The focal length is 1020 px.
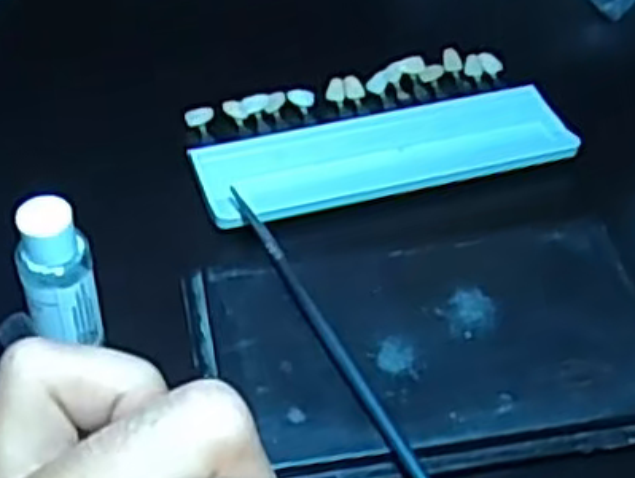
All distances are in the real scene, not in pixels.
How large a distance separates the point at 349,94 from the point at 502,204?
86mm

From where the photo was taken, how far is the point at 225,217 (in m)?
0.379

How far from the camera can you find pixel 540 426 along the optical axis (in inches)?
12.24

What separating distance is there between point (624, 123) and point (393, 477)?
0.260 metres

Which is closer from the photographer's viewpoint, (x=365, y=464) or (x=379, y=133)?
(x=365, y=464)

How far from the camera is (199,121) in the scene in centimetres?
42.3

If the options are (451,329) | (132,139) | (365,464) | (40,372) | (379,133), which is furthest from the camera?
(132,139)

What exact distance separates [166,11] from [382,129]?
0.153m

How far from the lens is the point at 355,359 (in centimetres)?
32.4

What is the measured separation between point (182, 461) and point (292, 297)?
0.572 feet

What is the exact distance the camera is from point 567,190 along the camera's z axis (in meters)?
0.409

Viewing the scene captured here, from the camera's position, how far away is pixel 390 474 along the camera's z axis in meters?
0.306

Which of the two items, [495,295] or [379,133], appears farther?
[379,133]

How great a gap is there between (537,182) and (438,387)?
0.123 m

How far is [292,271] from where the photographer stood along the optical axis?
34.8 cm

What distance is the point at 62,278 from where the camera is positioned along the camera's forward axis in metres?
0.315

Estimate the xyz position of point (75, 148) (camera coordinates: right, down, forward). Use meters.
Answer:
(-0.120, -0.044, 0.503)

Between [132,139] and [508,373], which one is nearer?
[508,373]

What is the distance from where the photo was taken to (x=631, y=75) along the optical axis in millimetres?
497

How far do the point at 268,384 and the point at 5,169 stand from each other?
0.779ft

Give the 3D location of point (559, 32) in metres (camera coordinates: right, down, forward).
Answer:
(0.118, -0.101, 0.507)

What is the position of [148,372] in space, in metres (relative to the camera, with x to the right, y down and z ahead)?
(-0.032, 0.025, 0.194)

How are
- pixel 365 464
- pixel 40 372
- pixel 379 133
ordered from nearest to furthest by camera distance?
pixel 40 372 → pixel 365 464 → pixel 379 133
